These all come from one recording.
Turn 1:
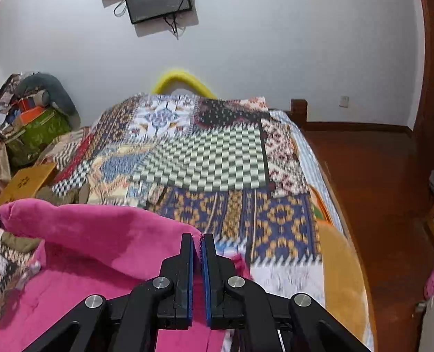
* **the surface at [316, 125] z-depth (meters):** 1.534
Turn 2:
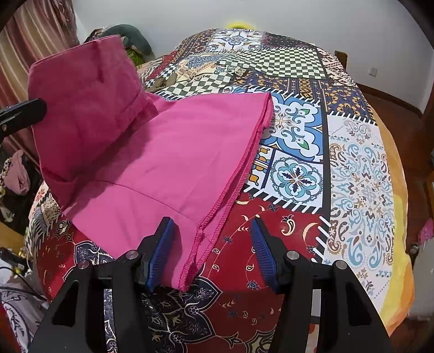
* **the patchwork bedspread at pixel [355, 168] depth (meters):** 0.158
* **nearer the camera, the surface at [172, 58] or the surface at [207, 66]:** surface at [207, 66]
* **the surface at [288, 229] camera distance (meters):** 0.139
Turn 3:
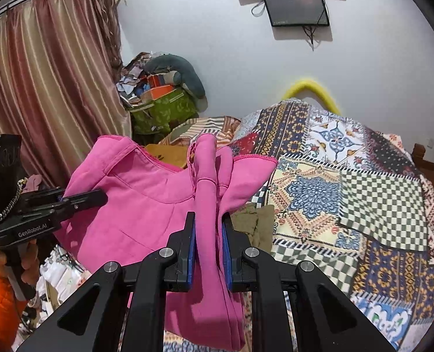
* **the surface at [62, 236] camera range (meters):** 0.144
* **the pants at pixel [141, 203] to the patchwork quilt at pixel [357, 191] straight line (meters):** 0.430
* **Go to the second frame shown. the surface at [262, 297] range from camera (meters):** 0.100
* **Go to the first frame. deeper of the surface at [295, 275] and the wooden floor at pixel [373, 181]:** wooden floor at pixel [373, 181]
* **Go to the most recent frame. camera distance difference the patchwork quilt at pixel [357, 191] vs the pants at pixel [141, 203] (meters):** 0.142
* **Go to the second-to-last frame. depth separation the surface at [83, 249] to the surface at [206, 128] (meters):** 0.094
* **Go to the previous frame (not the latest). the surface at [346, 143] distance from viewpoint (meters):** 0.184
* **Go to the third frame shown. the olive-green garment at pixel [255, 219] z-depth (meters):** 0.332
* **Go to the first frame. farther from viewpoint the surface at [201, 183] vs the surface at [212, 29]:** surface at [212, 29]
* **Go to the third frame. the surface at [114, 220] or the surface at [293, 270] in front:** surface at [293, 270]
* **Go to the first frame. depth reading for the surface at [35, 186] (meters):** 0.608
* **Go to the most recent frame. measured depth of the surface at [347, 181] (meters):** 0.350
